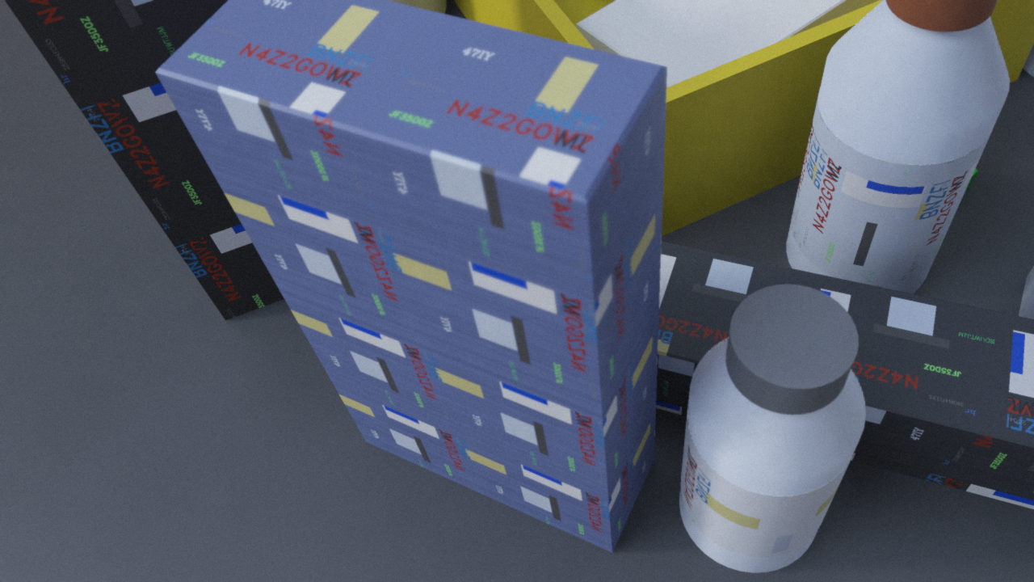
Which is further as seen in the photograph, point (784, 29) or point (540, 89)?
point (784, 29)

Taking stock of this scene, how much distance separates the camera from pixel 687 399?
1.015 ft

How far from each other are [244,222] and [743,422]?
13.7 centimetres

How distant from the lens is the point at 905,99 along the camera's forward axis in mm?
261

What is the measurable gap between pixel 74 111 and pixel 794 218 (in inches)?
14.54

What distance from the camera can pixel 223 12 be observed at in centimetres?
19.3

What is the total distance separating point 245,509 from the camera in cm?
31.9

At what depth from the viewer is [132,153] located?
0.292 m

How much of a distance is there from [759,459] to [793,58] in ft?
0.545

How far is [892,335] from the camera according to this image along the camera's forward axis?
28.5cm

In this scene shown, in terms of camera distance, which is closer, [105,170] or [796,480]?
[796,480]

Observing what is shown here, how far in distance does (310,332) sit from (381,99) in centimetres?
11.2

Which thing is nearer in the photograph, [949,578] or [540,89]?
[540,89]

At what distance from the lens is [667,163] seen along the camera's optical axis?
33.6 centimetres

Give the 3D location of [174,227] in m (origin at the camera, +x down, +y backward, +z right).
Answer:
(-0.023, -0.322, -0.126)

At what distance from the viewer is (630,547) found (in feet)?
0.967

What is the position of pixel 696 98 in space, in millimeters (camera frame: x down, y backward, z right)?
(-69, -315, 65)

